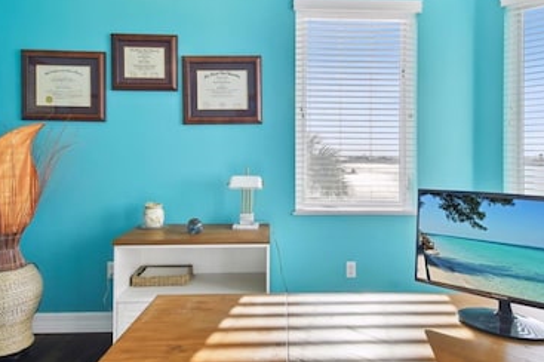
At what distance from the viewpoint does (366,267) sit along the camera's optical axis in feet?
8.93

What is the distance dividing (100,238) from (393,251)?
207cm

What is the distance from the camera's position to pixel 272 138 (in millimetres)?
2706

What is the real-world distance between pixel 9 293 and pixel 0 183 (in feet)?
2.03

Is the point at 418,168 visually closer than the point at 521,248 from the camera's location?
No

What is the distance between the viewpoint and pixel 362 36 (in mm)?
2634

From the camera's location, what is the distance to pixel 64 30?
270 cm

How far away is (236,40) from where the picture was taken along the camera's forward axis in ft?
8.75

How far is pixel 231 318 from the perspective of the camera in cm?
129

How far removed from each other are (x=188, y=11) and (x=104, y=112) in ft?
2.99

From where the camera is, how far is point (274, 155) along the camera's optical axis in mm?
2712

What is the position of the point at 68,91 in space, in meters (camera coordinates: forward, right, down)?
(2.72, -1.38, -0.62)

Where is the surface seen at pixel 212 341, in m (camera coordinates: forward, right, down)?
(1.13, -0.16, 0.45)

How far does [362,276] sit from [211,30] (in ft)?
6.70

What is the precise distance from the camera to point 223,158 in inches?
107

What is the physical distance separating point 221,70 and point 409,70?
1.33m

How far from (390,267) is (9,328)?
93.4 inches

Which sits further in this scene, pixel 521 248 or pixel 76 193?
pixel 76 193

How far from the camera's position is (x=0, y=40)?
2719 millimetres

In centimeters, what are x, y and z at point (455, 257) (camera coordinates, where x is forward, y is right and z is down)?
(124, 61, 25)
